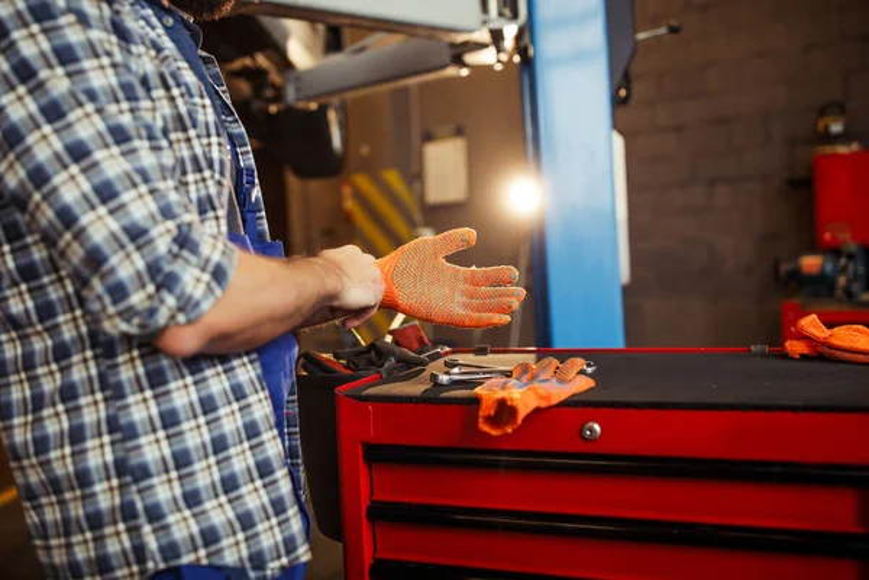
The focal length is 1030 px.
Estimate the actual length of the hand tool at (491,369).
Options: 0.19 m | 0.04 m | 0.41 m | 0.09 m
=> 0.19 m
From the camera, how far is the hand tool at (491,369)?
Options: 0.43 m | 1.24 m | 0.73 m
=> 1.24 m
